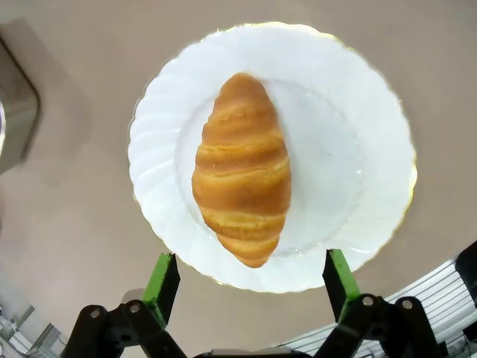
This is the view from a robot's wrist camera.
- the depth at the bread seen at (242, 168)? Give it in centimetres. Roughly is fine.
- 16 cm
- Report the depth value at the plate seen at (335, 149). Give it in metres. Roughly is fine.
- 0.18 m
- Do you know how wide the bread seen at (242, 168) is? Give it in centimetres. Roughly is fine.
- 6 cm
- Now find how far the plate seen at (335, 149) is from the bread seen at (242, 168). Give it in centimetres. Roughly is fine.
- 7 cm
